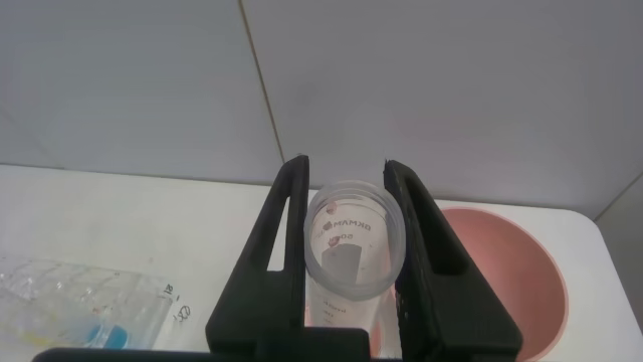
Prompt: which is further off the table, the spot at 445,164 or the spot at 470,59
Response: The spot at 470,59

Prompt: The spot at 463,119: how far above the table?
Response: 135 mm

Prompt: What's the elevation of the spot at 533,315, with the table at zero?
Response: 45 mm

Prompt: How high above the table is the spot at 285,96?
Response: 158 mm

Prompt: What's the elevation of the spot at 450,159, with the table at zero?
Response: 75 mm

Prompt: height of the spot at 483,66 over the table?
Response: 195 mm

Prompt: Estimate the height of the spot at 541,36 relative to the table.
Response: 222 mm

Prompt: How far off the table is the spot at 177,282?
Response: 0 mm

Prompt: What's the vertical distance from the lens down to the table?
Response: 366 mm

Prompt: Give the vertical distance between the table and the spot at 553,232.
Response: 0 mm

